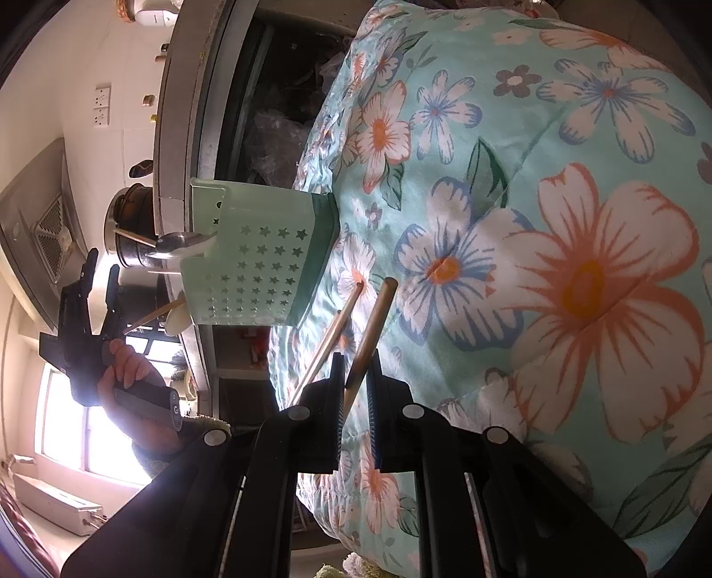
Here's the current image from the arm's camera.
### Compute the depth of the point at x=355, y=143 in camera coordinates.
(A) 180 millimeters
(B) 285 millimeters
A

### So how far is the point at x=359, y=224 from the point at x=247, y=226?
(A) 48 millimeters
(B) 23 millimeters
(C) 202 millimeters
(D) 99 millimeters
D

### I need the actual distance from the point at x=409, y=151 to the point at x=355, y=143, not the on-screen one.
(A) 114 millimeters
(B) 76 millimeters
B

